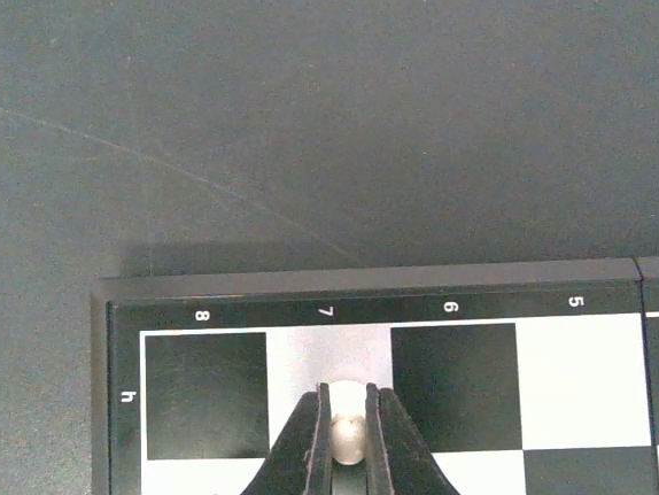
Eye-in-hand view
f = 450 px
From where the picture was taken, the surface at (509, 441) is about 4 in away.
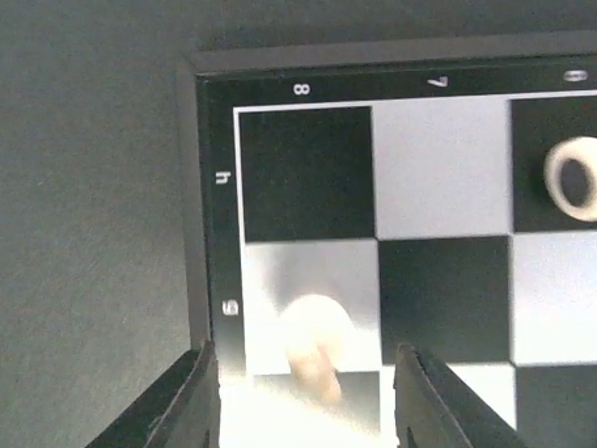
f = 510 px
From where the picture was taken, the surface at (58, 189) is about 6 in away.
